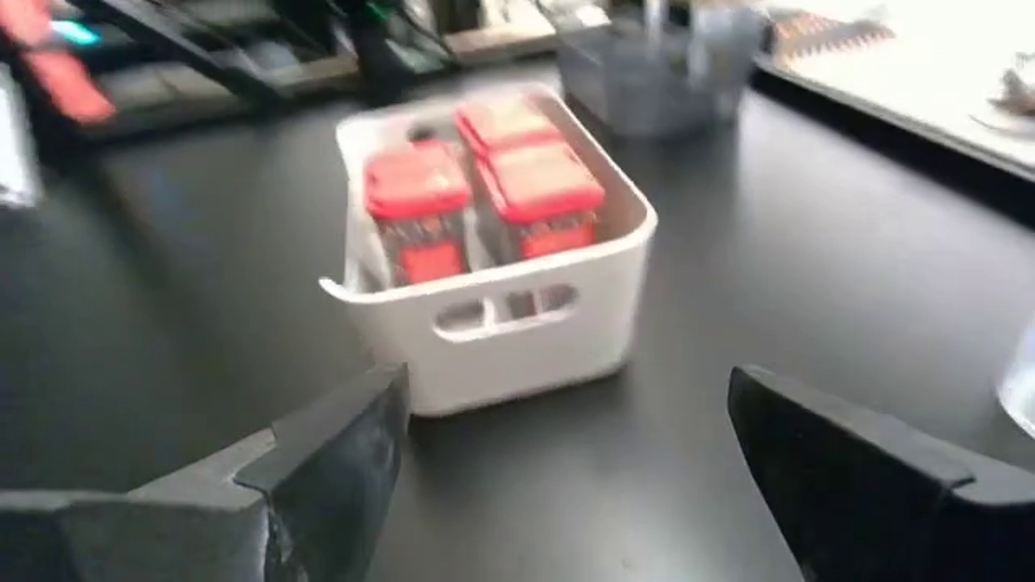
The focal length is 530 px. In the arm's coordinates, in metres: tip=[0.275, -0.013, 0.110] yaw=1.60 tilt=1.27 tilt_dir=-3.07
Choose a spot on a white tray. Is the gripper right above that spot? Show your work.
White tray: at (490, 361)
Spot straight below the gripper: below the image
Error right in the image ≈ -0.035 m
Error up in the image ≈ 0.092 m
Image right, in the arm's axes = (cos(yaw), sin(yaw)) = (cos(1.60), sin(1.60)) = (-0.029, 1.000)
Image up, in the arm's axes = (-sin(yaw), cos(yaw)) = (-1.000, -0.029)
Move = error right × image right + error up × image up = -0.035 × (-0.029, 1.000) + 0.092 × (-1.000, -0.029) = (-0.091, -0.038) m
Target = tip + move = (0.275, -0.013) + (-0.091, -0.038) = (0.184, -0.051) m
Length of the move = √((-0.091)² + (-0.038)²) = 0.099 m
Lined up (within 0.02 m)? 0.099 ≥ 0.02, so no
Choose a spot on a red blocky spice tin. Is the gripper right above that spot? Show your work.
Red blocky spice tin: at (418, 191)
Spot straight below the gripper: below the image
Error right in the image ≈ -0.070 m
Error up in the image ≈ 0.170 m
Image right, in the arm's axes = (cos(yaw), sin(yaw)) = (cos(1.60), sin(1.60)) = (-0.029, 1.000)
Image up, in the arm's axes = (-sin(yaw), cos(yaw)) = (-1.000, -0.029)
Move = error right × image right + error up × image up = -0.070 × (-0.029, 1.000) + 0.170 × (-1.000, -0.029) = (-0.168, -0.075) m
Target = tip + move = (0.275, -0.013) + (-0.168, -0.075) = (0.107, -0.088) m
Length of the move = √((-0.168)² + (-0.075)²) = 0.184 m
Lined up (within 0.02 m)? 0.184 ≥ 0.02, so no
